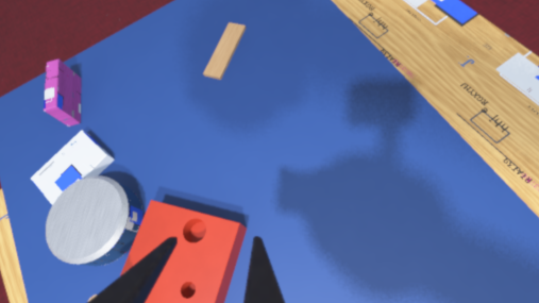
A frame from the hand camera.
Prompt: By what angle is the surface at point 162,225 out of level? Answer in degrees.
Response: 0

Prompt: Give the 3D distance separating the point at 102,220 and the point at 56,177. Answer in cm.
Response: 10

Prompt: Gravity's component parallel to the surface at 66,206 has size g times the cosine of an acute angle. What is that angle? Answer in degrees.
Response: 90

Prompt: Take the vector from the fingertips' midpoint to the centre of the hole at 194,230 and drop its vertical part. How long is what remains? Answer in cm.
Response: 8

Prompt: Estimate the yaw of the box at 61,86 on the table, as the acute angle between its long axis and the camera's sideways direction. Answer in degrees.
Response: 78

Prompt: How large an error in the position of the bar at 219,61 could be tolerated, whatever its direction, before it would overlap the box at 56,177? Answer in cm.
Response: 14

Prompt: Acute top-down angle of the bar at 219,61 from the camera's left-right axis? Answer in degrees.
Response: 69

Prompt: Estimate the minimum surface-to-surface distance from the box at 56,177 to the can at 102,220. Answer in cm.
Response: 1

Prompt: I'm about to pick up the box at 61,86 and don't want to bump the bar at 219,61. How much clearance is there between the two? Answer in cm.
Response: 16

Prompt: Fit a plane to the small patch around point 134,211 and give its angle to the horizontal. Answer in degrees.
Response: 90

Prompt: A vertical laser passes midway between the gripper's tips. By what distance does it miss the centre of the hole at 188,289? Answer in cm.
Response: 8

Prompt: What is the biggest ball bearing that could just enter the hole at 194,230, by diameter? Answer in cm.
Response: 2

